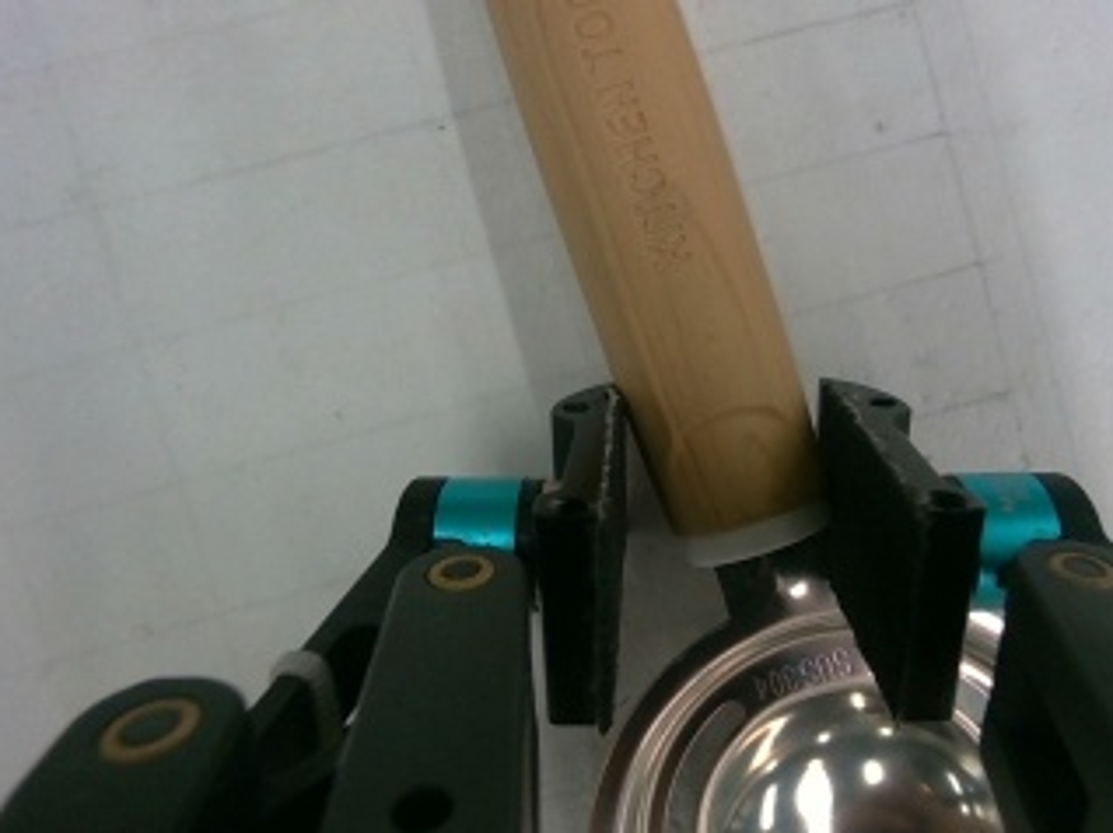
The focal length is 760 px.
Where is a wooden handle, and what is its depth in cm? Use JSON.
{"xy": [600, 54], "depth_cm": 9.0}
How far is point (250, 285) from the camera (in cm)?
10.3
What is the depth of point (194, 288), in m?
0.102
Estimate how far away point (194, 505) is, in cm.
10.3
